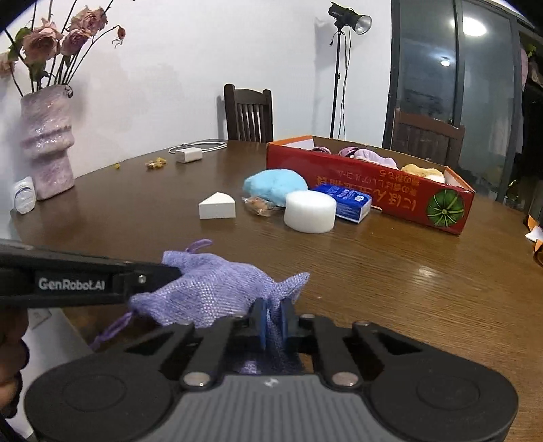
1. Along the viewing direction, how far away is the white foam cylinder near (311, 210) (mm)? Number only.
270
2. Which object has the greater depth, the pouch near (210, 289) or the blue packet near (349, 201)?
blue packet
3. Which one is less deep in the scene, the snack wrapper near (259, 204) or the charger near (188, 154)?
snack wrapper
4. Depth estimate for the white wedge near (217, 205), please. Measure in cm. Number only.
29.0
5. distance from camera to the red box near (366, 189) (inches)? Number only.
13.3
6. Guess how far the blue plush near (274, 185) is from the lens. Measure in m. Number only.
0.324
